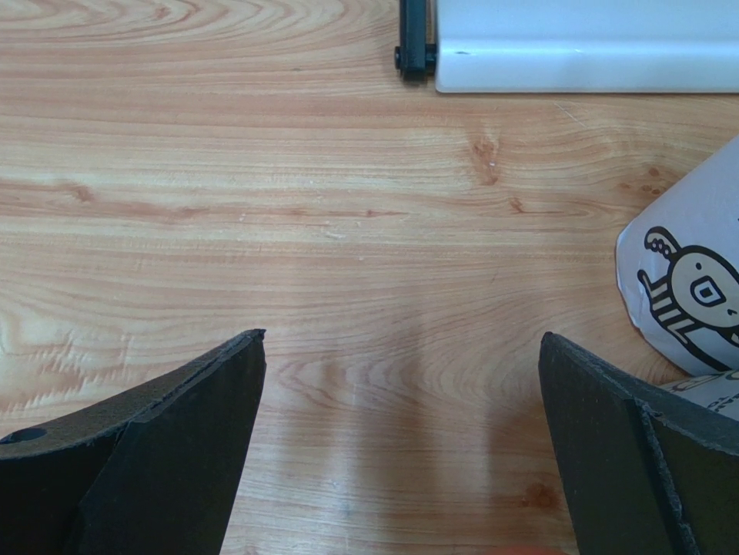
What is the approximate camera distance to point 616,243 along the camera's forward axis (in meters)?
0.25

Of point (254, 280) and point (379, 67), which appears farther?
point (379, 67)

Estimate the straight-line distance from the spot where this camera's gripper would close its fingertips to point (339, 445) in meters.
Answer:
0.10

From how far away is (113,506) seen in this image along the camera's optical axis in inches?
2.80

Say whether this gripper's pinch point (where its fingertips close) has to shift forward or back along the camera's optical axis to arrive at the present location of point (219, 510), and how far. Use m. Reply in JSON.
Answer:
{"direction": "back", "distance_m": 0.035}

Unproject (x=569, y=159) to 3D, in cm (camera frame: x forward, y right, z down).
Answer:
(26.1, 10.7, -6.3)

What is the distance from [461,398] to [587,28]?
19.9cm

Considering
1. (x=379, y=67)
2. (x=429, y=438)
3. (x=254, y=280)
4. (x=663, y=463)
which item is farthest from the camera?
(x=379, y=67)

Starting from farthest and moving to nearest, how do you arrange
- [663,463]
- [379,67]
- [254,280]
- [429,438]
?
[379,67], [254,280], [429,438], [663,463]

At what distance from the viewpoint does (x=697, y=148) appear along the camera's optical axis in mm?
261

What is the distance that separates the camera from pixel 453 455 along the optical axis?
0.746ft

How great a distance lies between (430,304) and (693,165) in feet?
0.54

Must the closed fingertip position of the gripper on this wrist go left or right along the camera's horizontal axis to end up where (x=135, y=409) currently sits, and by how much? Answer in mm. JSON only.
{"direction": "left", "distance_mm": 50}

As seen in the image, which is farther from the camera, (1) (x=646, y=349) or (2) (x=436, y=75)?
(2) (x=436, y=75)

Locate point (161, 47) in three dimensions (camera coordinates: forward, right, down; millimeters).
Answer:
(287, -116, -129)

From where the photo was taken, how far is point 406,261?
0.823 ft

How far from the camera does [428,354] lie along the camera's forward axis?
0.24m

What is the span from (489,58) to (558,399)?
187mm

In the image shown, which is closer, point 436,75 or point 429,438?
point 429,438

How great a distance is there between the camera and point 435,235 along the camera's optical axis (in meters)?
0.25

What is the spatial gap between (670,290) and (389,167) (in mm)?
146

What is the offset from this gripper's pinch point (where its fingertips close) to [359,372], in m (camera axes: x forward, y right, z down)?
(0.090, -0.014, 0.025)

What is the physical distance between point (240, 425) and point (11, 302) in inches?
7.55

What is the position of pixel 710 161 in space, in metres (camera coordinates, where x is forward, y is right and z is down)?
(0.178, 0.128, -0.044)

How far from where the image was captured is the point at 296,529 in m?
0.22

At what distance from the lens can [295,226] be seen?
258mm

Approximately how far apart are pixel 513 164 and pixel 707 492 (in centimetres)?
21.7
